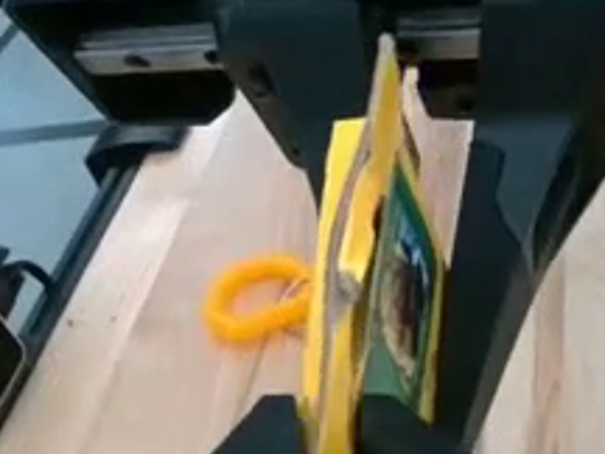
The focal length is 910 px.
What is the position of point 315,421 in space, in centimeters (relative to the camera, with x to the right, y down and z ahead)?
(0.1, 2.1, 9.6)

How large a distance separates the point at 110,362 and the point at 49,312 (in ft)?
0.195

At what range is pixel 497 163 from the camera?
0.527 feet

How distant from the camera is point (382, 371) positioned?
11.8 cm

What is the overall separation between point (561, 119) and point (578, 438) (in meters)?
0.183

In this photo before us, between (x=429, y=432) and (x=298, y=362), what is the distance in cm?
28.3

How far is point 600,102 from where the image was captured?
16.7cm

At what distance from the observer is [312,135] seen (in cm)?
17.8

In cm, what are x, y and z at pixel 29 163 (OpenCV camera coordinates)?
(-74.1, -16.8, 240.9)

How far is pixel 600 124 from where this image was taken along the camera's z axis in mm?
175

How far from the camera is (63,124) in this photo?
2526mm

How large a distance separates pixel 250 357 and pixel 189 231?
104mm

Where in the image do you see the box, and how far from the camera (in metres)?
[348,418], 0.101 metres

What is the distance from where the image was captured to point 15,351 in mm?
406

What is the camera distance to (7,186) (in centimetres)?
235.3
